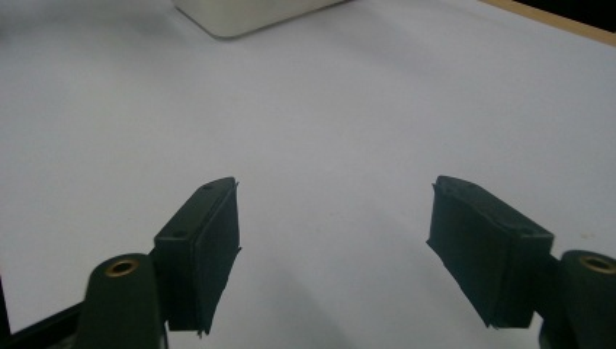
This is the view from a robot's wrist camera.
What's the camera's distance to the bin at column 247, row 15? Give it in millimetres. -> Estimated at 306mm.
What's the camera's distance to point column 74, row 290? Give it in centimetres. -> Around 15.3cm.
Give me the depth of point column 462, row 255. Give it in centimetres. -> Around 8.4cm.
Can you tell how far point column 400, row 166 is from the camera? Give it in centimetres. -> About 20.7cm from the camera.
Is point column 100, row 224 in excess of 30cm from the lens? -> Nope
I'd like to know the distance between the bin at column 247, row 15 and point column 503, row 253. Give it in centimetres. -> Somewhere around 30.9cm.
